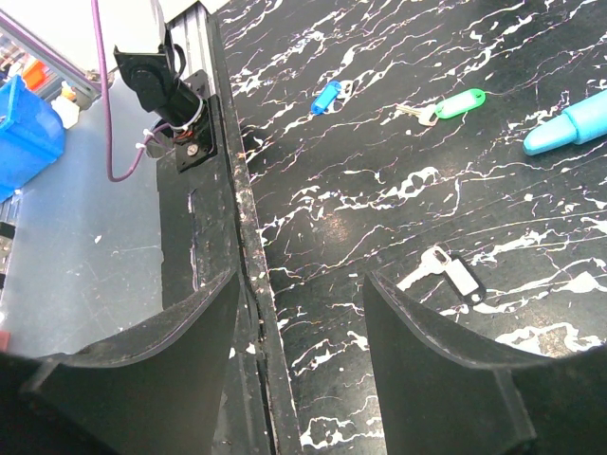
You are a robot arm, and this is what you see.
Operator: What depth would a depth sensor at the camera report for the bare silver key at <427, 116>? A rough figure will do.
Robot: 0.39 meters.
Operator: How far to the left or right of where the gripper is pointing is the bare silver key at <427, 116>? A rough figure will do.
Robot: 0.13 meters to the right.
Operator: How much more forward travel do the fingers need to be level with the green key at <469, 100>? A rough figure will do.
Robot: 0.26 meters.
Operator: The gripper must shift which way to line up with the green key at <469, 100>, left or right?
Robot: Right.
